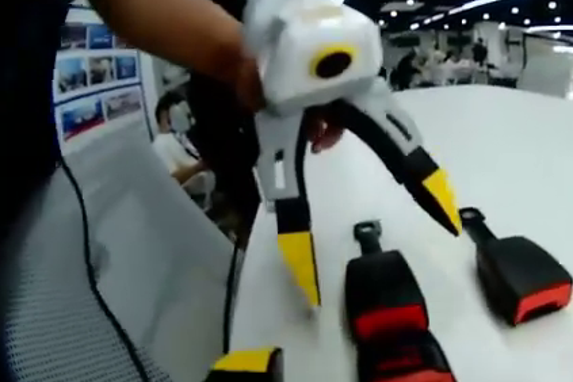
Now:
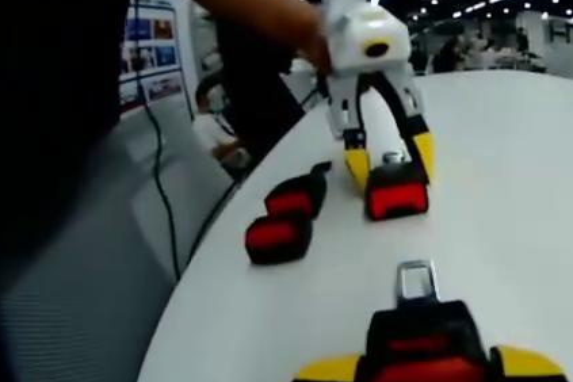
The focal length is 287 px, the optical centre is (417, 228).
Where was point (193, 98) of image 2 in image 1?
[152, 115]
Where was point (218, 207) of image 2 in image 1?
[229, 291]
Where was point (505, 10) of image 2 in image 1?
[463, 21]
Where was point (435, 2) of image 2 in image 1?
[394, 14]
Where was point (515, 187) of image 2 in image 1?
out of view
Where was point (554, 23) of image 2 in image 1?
[511, 33]
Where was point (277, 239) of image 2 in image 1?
out of view
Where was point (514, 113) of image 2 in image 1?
[540, 146]
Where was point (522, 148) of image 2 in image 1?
out of view
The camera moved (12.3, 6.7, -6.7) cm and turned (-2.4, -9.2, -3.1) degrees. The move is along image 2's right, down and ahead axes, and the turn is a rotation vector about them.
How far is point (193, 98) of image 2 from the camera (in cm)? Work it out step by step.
In image 1: (152, 115)
Lens distortion: too large to triangulate
Depth: about 150.8 cm
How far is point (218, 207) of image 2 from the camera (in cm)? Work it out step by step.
In image 1: (229, 291)
Lens distortion: too large to triangulate
Depth: about 31.1 cm
